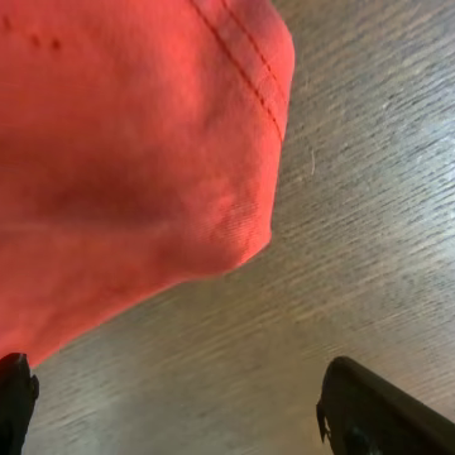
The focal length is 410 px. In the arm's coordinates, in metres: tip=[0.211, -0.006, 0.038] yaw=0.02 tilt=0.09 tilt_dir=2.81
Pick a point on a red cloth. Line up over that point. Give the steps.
Red cloth: at (30, 140)
Going straight down, the gripper lands at: (189, 276)
Offset right in the picture: about -0.049 m
Offset up in the picture: about 0.044 m
Picture right, in the arm's axes = (cos(yaw), sin(yaw)) = (cos(0.02), sin(0.02)) = (1.000, 0.020)
Picture up, in the arm's axes = (-sin(yaw), cos(yaw)) = (-0.020, 1.000)
Move = offset right * picture right + offset up * picture up = -0.049 * (1.000, 0.020) + 0.044 * (-0.020, 1.000) = (-0.050, 0.043) m
Goal = tip + move = (0.211, -0.006) + (-0.050, 0.043) = (0.161, 0.037) m
Distance to move = sqrt((-0.050)^2 + 0.043^2) = 0.066 m
Lined up before moving (within 0.02 m)? 0.066 >= 0.02, so no
